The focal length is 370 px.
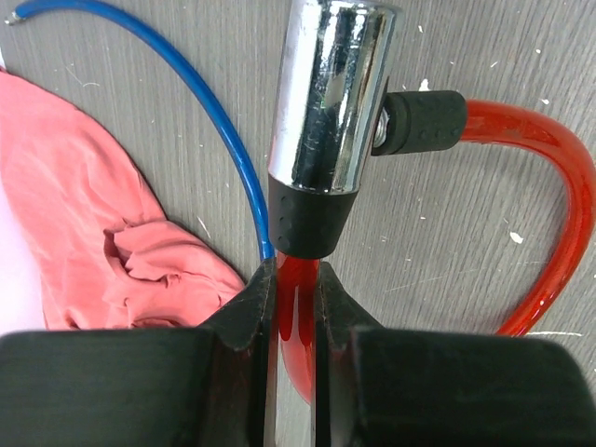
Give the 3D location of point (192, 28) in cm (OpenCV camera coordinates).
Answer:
(-8.4, -15.6, 28.6)

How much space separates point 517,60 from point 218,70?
207 mm

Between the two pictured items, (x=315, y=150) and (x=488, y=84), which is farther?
(x=488, y=84)

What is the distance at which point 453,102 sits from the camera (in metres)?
0.09

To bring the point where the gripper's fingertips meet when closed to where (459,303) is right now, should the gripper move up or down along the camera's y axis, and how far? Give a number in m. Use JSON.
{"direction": "down", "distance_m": 0.038}

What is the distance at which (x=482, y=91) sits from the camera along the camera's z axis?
20.3 cm

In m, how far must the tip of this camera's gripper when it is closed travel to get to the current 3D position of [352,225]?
0.14

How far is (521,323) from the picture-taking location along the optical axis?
0.23 metres

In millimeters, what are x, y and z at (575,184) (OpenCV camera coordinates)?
(131, -19, 171)

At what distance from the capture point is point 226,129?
29.7cm

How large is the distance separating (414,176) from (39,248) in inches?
21.18

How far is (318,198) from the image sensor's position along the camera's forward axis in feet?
0.28

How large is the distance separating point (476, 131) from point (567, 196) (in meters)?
0.14

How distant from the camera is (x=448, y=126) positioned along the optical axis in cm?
9.5

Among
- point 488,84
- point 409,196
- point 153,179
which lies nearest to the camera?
point 488,84

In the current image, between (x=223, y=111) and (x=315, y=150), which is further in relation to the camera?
(x=223, y=111)

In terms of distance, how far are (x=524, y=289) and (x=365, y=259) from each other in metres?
0.11

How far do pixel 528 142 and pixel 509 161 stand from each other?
9.8cm

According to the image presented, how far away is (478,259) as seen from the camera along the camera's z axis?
0.24 metres

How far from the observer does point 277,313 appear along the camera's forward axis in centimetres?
11.8

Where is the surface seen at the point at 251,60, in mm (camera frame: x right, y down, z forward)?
(-34, -123, 271)

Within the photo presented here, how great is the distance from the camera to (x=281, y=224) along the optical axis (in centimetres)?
9.3

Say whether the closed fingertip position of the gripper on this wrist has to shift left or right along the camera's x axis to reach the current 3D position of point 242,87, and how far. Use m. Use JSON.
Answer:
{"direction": "left", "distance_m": 0.041}

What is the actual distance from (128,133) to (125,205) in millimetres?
76

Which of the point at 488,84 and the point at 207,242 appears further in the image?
the point at 207,242

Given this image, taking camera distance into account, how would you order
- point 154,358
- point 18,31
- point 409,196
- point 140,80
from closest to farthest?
point 154,358 < point 409,196 < point 140,80 < point 18,31

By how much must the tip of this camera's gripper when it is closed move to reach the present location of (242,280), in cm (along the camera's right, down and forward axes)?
(-5.2, 3.7, 20.6)
